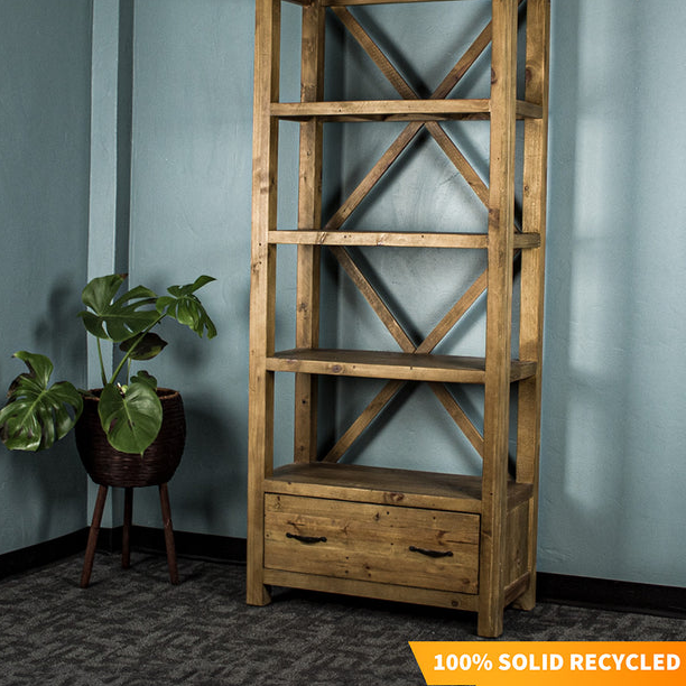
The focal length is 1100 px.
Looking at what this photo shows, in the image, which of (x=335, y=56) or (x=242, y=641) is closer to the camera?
(x=242, y=641)

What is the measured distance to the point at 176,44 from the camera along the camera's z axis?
4.37m

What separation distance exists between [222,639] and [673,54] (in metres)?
2.44

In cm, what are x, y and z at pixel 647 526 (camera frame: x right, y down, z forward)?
(106, 64, 382)

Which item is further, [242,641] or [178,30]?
[178,30]

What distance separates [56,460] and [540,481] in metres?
1.89

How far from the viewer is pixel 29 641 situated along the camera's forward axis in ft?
11.2

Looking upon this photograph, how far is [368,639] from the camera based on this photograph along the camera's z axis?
3476 millimetres

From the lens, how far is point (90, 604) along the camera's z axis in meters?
3.79

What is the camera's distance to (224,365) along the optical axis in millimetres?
4368

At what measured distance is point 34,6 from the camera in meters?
4.12

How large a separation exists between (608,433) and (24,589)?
7.06 ft

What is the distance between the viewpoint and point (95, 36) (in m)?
4.42

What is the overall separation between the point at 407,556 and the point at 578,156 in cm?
150

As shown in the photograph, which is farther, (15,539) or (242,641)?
(15,539)

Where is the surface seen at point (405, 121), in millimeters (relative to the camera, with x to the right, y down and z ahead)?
(227, -807, 3993)

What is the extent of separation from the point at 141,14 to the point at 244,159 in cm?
76

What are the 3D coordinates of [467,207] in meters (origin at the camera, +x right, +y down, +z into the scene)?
(0.45, -0.49, 3.97)

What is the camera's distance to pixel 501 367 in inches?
135

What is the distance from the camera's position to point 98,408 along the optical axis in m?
3.77

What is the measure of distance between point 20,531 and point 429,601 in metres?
1.62
